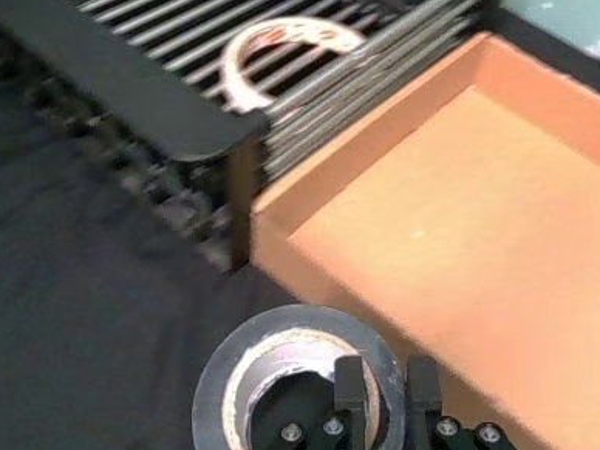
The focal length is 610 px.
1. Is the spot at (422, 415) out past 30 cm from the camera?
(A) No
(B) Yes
(A)
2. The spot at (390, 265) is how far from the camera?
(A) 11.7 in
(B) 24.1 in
(A)
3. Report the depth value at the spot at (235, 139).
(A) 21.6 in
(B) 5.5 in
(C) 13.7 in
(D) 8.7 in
(D)
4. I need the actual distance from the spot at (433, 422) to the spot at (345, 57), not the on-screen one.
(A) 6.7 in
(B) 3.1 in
(A)
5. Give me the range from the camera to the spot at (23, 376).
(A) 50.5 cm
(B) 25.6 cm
(B)
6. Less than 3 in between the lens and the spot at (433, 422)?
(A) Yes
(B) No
(B)
